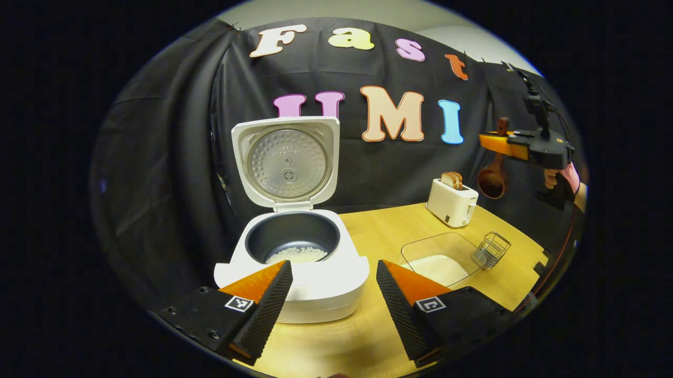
### I want to know how far the wooden table at pixel <368, 230> is from the camera. No need to be exact.
About 0.57 meters.

### Length of the straight line joining the point at <308, 303> and the wooden table at pixel <368, 230>? No need to be exact.
The distance is about 0.45 meters.

### which one closer to camera, the point at <297, 237> or the white toaster at pixel <452, 201>?
The point at <297, 237> is nearer the lens.

